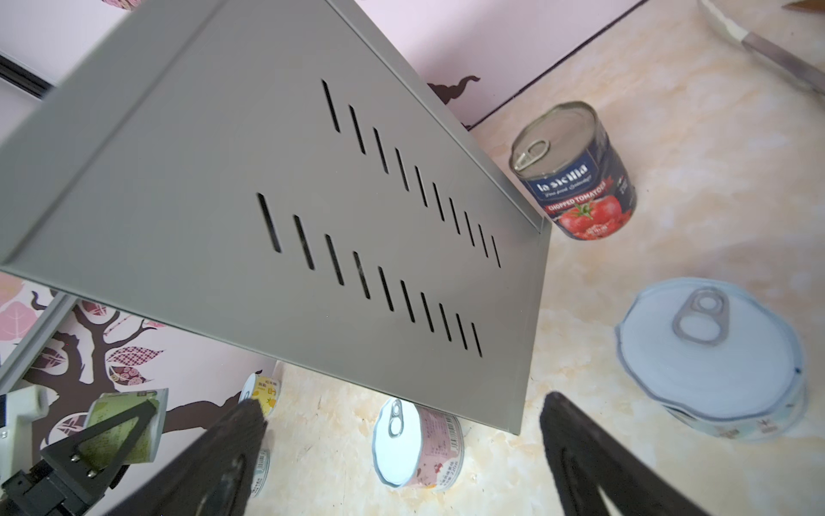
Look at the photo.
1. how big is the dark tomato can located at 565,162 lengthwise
0.123 meters.
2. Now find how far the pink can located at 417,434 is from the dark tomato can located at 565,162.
0.259 meters.
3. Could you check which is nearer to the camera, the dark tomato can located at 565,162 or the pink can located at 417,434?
The dark tomato can.
